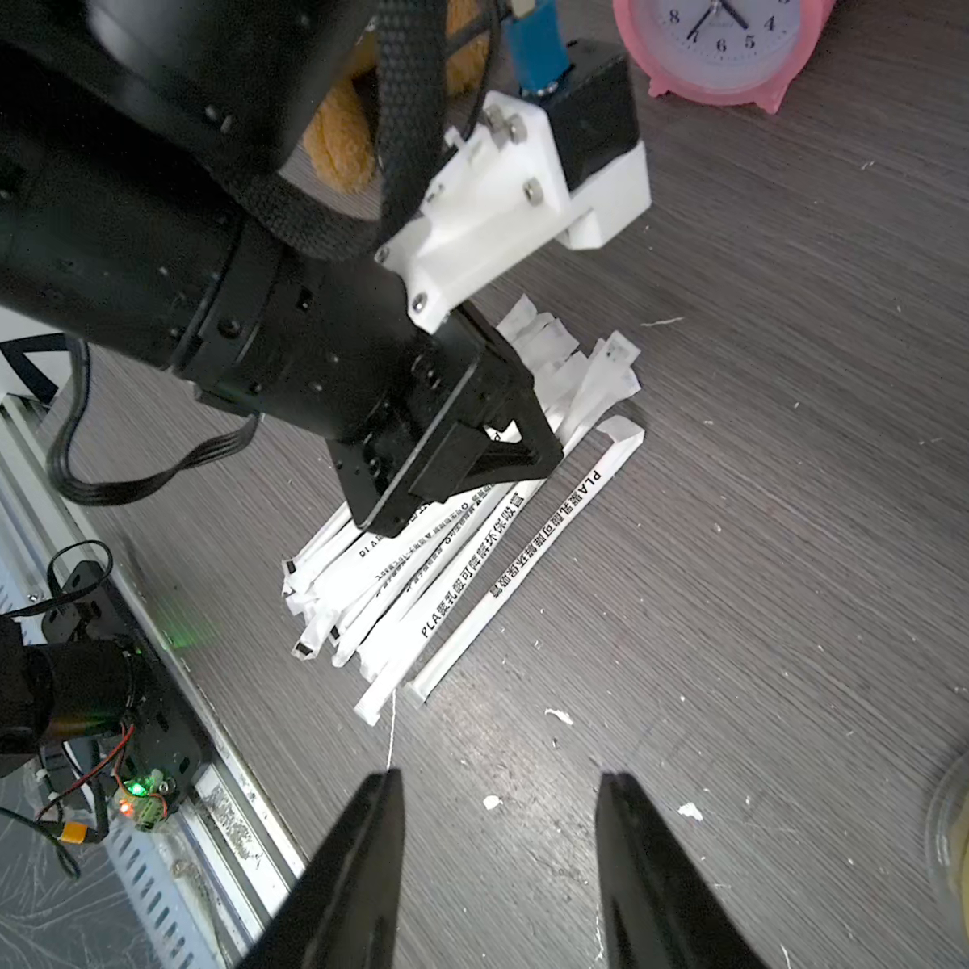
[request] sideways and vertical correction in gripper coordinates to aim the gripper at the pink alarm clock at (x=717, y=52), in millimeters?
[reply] 107 mm right and 151 mm up.
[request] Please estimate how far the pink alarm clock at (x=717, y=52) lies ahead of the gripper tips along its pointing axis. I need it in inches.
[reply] 11.3 in.
